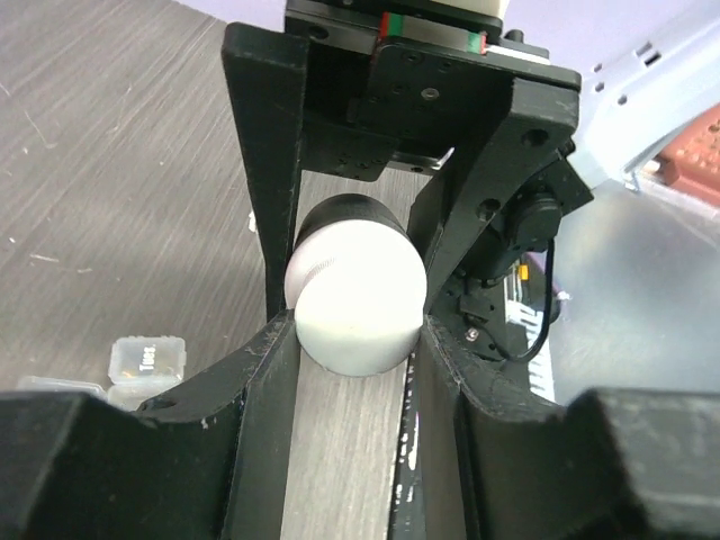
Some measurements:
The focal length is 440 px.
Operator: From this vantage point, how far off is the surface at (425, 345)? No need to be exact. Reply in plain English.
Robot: As far as I can tell, the surface at (425, 345) is 12 centimeters from the camera.
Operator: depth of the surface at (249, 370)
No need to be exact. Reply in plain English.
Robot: From the viewpoint of this photo, the surface at (249, 370) is 9 centimeters away.
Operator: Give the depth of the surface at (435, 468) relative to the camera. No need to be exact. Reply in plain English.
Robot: Looking through the camera, the surface at (435, 468) is about 10 centimeters away.
